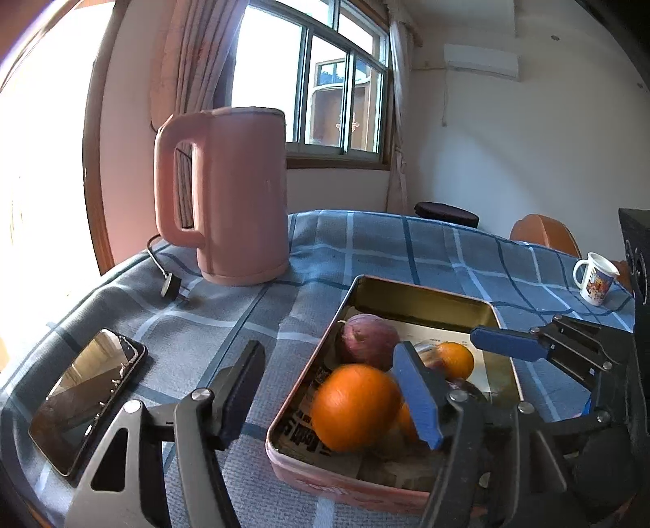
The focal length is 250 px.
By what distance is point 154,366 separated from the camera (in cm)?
17.2

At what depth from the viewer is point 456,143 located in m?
2.012

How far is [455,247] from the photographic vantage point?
0.412m

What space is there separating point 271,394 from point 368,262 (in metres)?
0.261

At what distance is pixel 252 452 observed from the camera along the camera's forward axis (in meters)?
0.125

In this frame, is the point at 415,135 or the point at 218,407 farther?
the point at 415,135

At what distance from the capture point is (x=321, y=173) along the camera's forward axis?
149.8cm

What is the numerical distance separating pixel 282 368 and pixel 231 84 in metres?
1.165

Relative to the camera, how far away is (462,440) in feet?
0.179

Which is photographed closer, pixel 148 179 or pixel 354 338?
pixel 354 338

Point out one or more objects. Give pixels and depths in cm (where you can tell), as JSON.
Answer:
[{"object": "blurred orange", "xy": [358, 406], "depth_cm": 11.8}, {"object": "phone", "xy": [87, 400]}, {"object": "dark stool", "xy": [447, 213], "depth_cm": 189.8}, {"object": "pink kettle", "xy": [232, 195], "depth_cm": 26.5}, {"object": "pink tin", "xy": [423, 291], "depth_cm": 23.9}, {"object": "white mug", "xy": [595, 278]}]

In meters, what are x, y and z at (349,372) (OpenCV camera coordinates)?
(0.013, 0.053, 0.136)

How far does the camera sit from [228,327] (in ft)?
0.743

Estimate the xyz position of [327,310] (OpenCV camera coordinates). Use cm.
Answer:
(0.0, 3.3, 27.0)

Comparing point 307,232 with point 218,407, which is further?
point 307,232

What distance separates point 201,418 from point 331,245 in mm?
362

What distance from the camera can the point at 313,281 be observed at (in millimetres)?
323

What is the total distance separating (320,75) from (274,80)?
1.461ft
